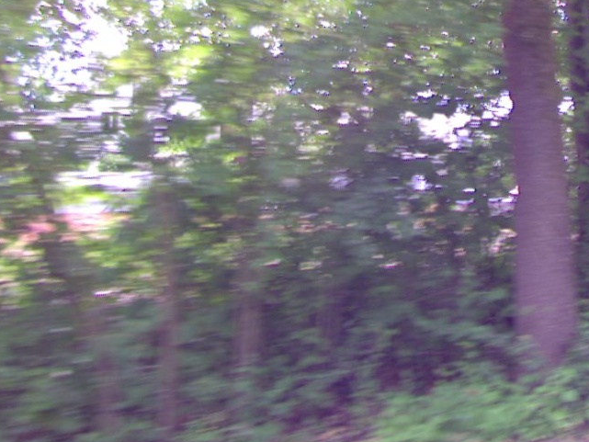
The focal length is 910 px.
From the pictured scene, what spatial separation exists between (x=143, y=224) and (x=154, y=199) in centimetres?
17

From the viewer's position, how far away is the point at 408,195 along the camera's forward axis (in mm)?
5561

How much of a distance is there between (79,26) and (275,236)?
1419 mm

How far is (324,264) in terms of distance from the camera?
5109 mm

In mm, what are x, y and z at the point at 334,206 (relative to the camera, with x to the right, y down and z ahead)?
(208, -73, 4618)

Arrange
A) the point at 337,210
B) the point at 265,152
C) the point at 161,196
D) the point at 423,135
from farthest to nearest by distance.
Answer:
the point at 423,135, the point at 265,152, the point at 337,210, the point at 161,196

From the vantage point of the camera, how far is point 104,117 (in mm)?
5086

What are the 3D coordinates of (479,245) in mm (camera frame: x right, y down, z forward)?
(1138, 148, 5515)

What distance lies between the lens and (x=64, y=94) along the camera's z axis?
4944 mm

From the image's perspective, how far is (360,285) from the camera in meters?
5.44

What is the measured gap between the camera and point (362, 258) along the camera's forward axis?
5.22m

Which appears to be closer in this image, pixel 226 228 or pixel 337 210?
pixel 337 210

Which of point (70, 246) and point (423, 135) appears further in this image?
point (423, 135)

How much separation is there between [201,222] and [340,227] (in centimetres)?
90

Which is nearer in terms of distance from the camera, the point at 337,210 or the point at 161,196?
the point at 161,196

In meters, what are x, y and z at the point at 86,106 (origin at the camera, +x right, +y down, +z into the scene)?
(-1.05, -0.58, 4.92)

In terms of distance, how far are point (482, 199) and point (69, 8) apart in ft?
8.28

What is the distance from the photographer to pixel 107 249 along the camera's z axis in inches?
178

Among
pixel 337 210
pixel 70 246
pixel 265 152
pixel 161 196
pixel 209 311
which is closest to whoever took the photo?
pixel 161 196

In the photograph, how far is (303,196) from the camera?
512 centimetres

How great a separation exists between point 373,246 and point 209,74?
1344 millimetres

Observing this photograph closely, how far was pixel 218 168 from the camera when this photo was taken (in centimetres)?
464

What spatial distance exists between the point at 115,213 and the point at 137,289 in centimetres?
78
